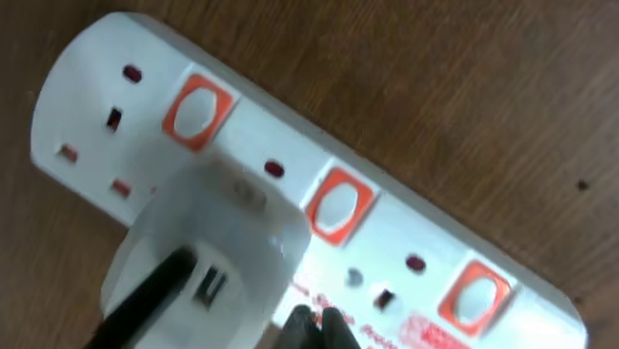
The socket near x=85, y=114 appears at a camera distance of 0.15 metres.
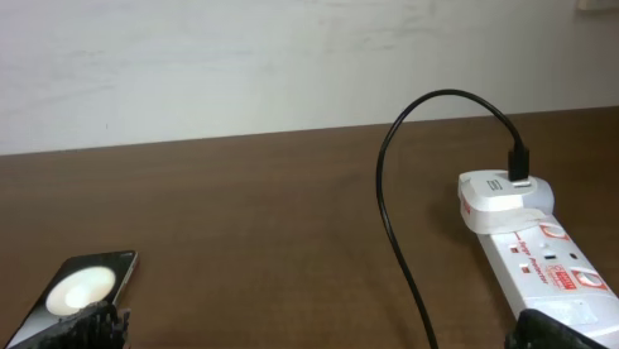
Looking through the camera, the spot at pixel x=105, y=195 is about 0.52 metres away.
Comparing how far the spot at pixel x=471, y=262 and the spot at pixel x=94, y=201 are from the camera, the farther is the spot at pixel x=94, y=201.
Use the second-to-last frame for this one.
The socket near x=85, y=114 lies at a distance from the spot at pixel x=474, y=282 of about 0.15 metres.
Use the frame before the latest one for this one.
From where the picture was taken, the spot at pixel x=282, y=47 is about 0.15 metres away.
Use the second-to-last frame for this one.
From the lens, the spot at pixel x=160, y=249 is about 0.11 metres away.
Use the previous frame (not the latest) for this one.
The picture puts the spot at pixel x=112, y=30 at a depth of 0.14 metres.
